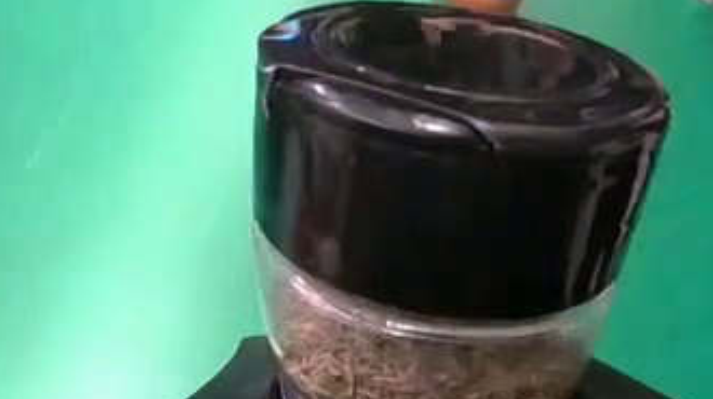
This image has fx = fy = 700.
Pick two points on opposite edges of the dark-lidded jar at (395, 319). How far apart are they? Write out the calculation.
Physical size: about 3.7 cm
Endpoints: (265, 316), (598, 324)
Size in the image = sqrt((598 - 265)^2 + (324 - 316)^2) = 333 px
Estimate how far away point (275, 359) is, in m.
0.09
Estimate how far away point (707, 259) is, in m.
0.34
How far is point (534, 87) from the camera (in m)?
0.07
